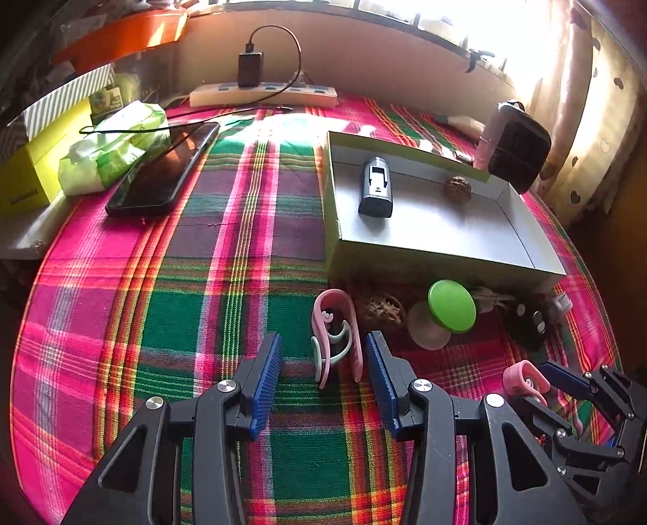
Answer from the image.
closer to viewer pixel <276, 124> vs pixel <165, 190> = pixel <165, 190>
pixel <245, 169> minus pixel <336, 415> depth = 9.9 centimeters
distance from camera to pixel <402, 386> = 7.6 centimeters
distance camera to pixel <372, 343> = 10.6 centimeters
pixel <133, 348> depth estimate = 10.7 centimeters
